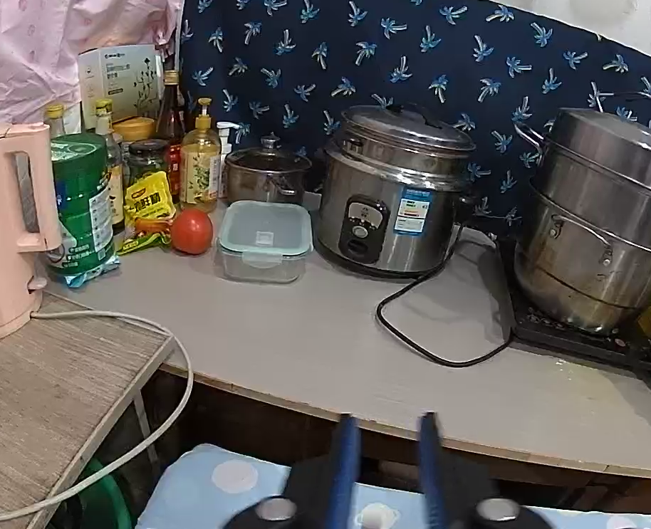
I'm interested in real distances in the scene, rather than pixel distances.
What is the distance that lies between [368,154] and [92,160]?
41.0 centimetres

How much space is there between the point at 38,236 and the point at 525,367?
26.76 inches

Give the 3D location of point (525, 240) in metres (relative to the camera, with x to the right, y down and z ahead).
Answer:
(0.317, -0.044, 0.647)

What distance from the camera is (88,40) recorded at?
70.6 cm

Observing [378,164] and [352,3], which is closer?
[378,164]

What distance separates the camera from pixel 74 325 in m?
0.49

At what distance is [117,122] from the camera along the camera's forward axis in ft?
2.71

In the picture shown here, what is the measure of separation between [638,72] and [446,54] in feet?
1.36

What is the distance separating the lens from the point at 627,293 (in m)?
0.53

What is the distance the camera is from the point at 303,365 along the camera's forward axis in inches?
20.78

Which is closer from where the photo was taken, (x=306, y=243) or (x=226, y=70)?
(x=306, y=243)

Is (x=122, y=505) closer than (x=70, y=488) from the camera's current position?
No

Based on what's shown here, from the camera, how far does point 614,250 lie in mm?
506

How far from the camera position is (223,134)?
3.017 ft

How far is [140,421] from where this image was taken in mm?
545

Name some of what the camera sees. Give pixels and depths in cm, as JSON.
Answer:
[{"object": "desk", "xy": [315, 340], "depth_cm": 57.1}]

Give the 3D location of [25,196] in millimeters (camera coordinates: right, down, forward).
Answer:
(-373, -93, 446)

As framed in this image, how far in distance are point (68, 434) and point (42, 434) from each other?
0.03m
